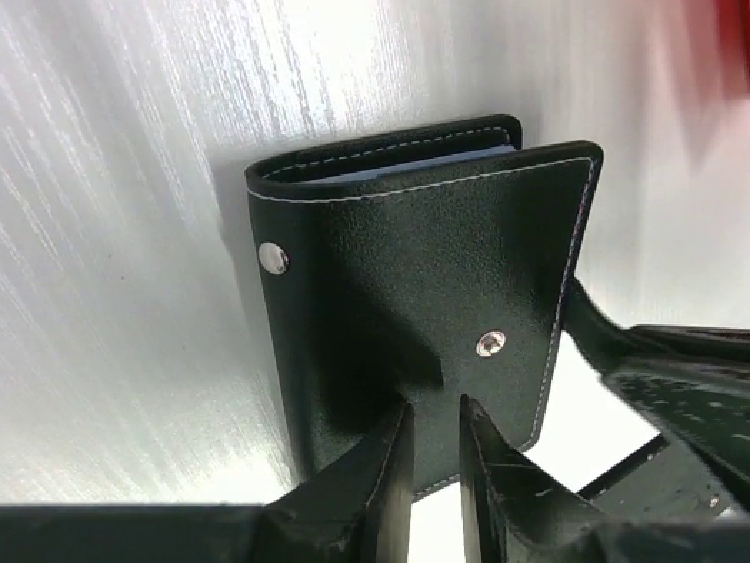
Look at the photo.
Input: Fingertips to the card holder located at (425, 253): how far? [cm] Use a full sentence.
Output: Measured at the fingertips, my distance to the card holder located at (425, 253) is 4.6 centimeters.
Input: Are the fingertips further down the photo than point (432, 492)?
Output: No.
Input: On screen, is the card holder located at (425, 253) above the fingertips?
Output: Yes.
